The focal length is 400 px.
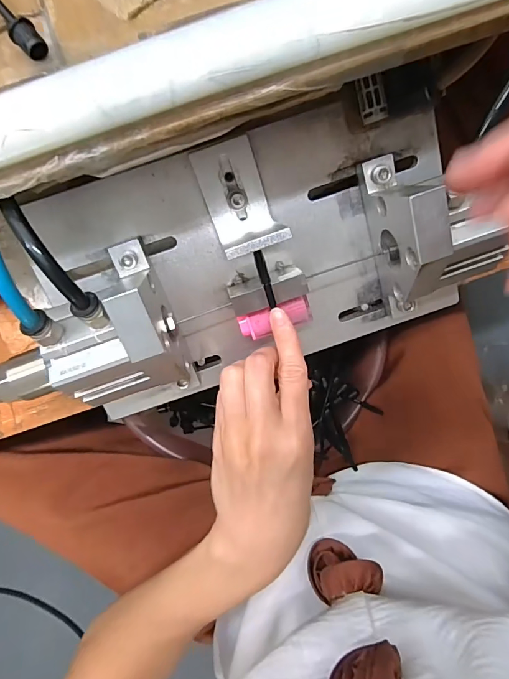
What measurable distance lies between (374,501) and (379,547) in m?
0.055

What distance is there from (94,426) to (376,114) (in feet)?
1.389

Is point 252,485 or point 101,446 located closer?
point 252,485

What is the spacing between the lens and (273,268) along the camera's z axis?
27.9 centimetres

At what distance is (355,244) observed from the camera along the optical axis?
11.06 inches

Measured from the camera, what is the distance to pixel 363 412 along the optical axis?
1.591 feet

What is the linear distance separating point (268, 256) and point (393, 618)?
0.801 feet

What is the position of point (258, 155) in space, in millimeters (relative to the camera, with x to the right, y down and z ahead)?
(3, -116, 252)

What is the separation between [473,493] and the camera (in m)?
0.409

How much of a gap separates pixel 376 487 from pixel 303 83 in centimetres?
37.4

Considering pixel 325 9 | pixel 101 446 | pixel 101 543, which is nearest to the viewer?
pixel 325 9

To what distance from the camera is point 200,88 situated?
0.529 feet

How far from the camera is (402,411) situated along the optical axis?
18.28 inches

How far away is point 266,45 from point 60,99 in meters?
0.085

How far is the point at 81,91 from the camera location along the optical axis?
0.159m

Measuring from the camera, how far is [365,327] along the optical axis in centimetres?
30.3

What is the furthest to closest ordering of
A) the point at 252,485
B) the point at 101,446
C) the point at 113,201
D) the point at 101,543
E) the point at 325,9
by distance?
1. the point at 101,446
2. the point at 101,543
3. the point at 113,201
4. the point at 252,485
5. the point at 325,9

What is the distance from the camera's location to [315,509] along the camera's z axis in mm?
386

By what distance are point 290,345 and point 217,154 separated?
4.89 inches

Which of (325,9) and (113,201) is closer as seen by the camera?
(325,9)

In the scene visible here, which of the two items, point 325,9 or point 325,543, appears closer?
point 325,9

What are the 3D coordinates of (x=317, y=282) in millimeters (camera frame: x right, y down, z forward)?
(45, -41, 288)

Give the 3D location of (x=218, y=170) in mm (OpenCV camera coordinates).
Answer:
(-22, -104, 248)
